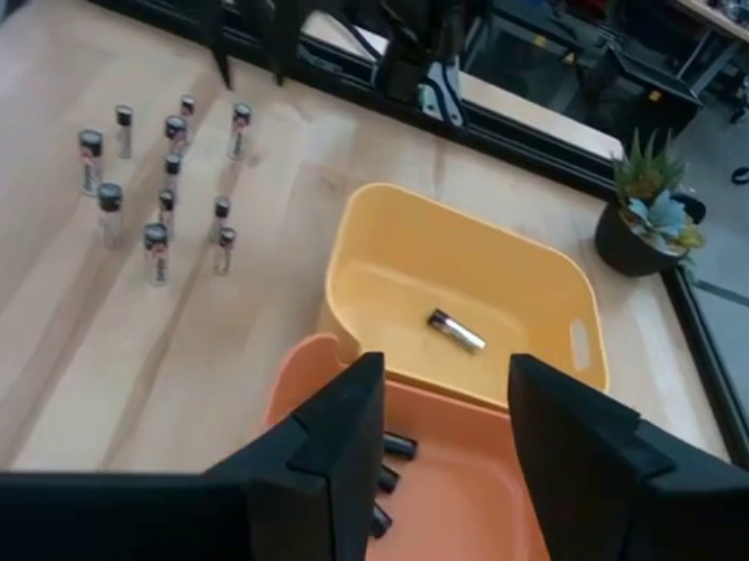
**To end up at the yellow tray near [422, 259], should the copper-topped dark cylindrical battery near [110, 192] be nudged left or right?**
right

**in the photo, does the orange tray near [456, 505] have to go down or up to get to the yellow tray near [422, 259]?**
up

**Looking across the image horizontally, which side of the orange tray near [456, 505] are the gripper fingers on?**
left

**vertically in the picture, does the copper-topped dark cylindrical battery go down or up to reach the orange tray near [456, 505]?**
down

